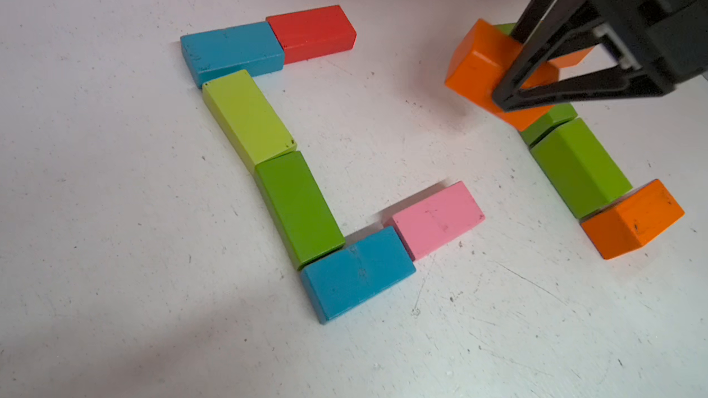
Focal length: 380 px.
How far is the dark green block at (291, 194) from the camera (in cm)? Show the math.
Physical size ≈ 6.1 cm
Endpoints: (274, 157), (321, 256)
Size in the image = sqrt((321 - 274)^2 + (256 - 157)^2) = 110 px
Depth = focal length * physical size / size in the image = 380 * 6.1 / 110 = 21.1 cm
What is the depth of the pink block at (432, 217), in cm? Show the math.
Physical size ≈ 2.8 cm
Endpoints: (422, 200), (447, 242)
Size in the image = sqrt((447 - 422)^2 + (242 - 200)^2) = 49 px
Depth = focal length * physical size / size in the image = 380 * 2.8 / 49 = 21.7 cm
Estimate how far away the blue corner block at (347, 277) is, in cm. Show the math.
Physical size ≈ 6.1 cm
Endpoints: (309, 297), (405, 249)
Size in the image = sqrt((405 - 309)^2 + (297 - 249)^2) = 107 px
Depth = focal length * physical size / size in the image = 380 * 6.1 / 107 = 21.7 cm
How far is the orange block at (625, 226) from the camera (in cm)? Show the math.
Physical size ≈ 6.4 cm
Endpoints: (594, 245), (672, 198)
Size in the image = sqrt((672 - 594)^2 + (245 - 198)^2) = 91 px
Depth = focal length * physical size / size in the image = 380 * 6.4 / 91 = 26.7 cm
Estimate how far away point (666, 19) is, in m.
0.156
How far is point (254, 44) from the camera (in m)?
0.249
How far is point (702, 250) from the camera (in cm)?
30.5
